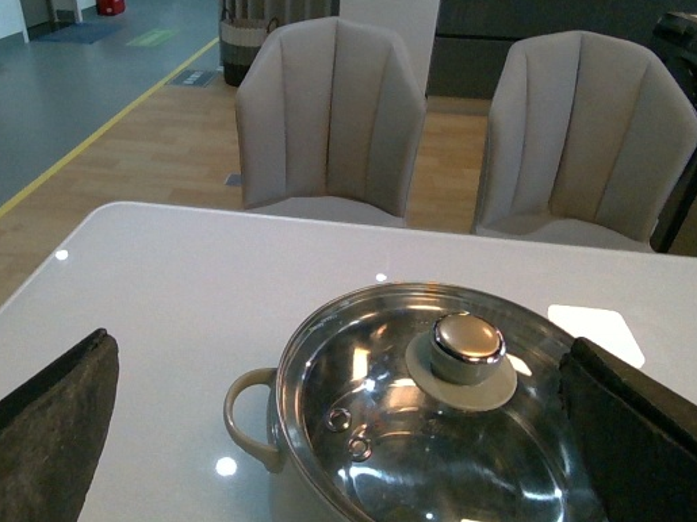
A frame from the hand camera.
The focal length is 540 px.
Q1. Determine whether the lid knob at (467, 345) is positioned to the right of the gripper in the frame.
A1. Yes

Q2. gripper pushed 25 centimeters where it points... still short of the lid knob at (467, 345)?
A2. No

